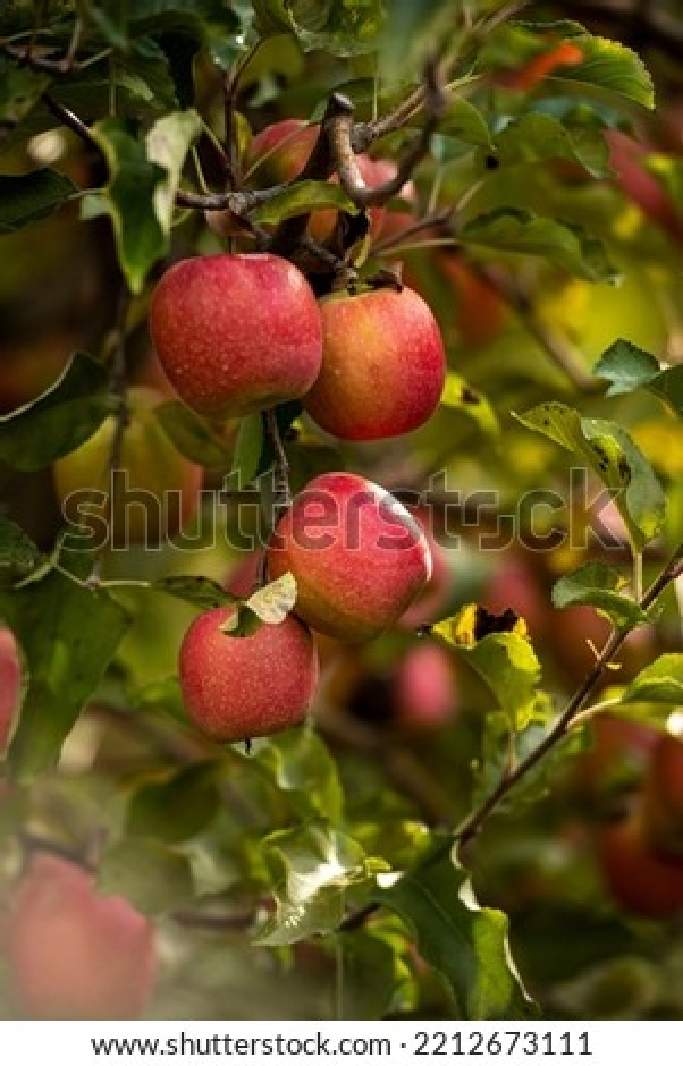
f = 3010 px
(1) From this vantage point, how far off is the sunlit leaf at (461, 940)?
Solution: The sunlit leaf at (461, 940) sits about 1.22 m away.
(2) Which is farther away in this picture, the blurred red apple in background at (78, 946) or the cluster of apples at (336, 515)?
Solution: The blurred red apple in background, it's more distant.
(3) From this vantage point, how far off is the spot at (239, 339)?
Solution: 1.09 m, roughly.
